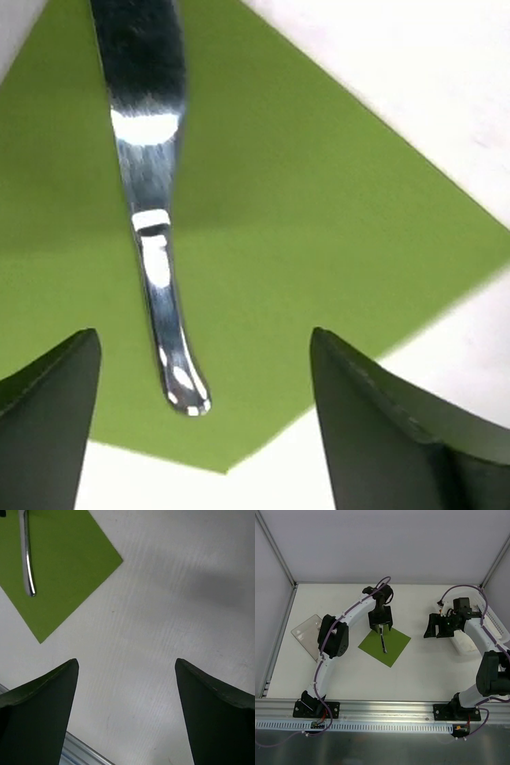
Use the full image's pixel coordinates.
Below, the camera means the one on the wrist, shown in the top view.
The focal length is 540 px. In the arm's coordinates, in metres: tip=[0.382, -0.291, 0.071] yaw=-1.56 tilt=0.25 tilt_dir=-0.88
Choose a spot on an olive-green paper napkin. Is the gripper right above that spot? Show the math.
Olive-green paper napkin: pixel (318, 255)
Going straight down, the gripper lands at: (176, 229)
Error right in the image ≈ 0.054 m
Error up in the image ≈ -0.020 m
Image right, in the arm's axes = (cos(yaw), sin(yaw)) = (cos(-1.56), sin(-1.56)) = (0.011, -1.000)
Image up, in the arm's axes = (-sin(yaw), cos(yaw)) = (1.000, 0.011)
Move = error right · image right + error up · image up = 0.054 · (0.011, -1.000) + (-0.020) · (1.000, 0.011) = (-0.019, -0.054) m
Goal = tip + move = (0.382, -0.291) + (-0.019, -0.054) = (0.363, -0.345) m
Length of the move = √((-0.019)² + (-0.054)²) = 0.057 m
Lined up (within 0.02 m)? 0.057 ≥ 0.02, so no
